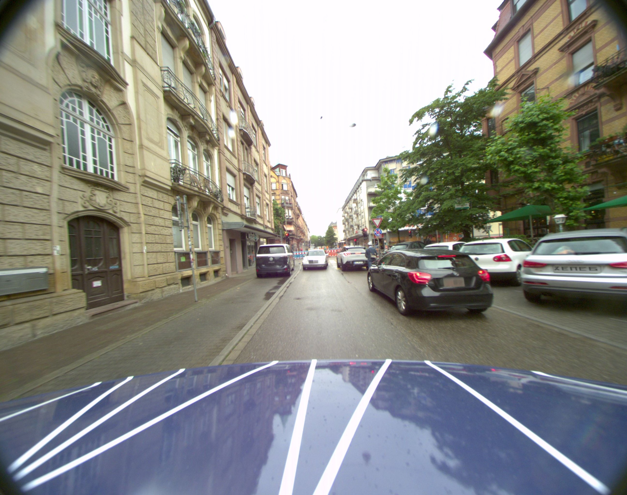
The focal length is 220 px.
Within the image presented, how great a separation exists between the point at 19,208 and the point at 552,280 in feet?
34.5

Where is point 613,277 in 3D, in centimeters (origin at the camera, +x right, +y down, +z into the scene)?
(521, 48, 383)

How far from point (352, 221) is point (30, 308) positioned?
62.0 meters

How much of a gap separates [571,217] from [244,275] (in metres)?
17.2

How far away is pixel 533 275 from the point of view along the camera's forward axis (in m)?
4.82

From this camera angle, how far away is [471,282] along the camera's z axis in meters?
4.19

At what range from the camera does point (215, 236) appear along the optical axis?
41.3 feet

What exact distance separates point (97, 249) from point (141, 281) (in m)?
1.47

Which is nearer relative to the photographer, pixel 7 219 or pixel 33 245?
pixel 7 219

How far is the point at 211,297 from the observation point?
8.09m

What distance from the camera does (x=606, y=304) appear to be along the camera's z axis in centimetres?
387

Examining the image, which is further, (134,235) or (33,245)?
(134,235)

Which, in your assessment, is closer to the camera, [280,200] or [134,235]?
[134,235]

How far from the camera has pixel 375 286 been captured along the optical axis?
673 cm

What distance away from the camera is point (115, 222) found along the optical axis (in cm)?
639

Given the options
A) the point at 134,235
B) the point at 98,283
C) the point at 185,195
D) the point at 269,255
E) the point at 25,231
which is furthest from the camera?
the point at 269,255

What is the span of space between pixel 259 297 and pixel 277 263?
422cm

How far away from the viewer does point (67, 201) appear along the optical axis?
5.16 m

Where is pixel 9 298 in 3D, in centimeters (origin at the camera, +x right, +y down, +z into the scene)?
(-546, 87, 394)

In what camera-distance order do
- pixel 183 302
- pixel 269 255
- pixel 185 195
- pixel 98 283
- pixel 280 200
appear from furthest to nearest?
pixel 280 200
pixel 269 255
pixel 185 195
pixel 183 302
pixel 98 283

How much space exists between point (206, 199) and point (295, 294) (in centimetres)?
639

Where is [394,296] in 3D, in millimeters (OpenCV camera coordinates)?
(1872, 1090, 5162)

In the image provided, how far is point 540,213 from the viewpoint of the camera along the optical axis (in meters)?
11.7
